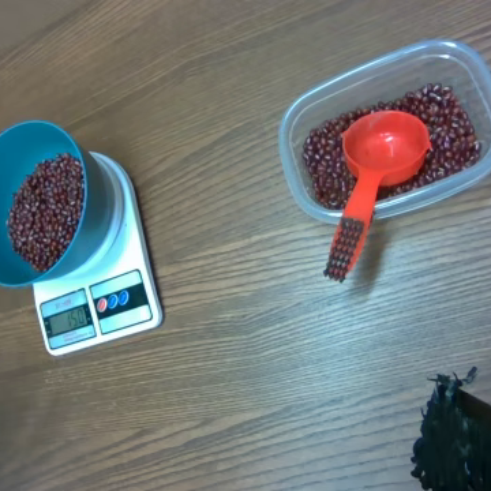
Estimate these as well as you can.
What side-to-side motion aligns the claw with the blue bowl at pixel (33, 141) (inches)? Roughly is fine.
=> 8 in left
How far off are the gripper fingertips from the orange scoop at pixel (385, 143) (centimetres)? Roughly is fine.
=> 32 cm
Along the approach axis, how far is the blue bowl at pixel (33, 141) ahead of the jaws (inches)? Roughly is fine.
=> 16 in
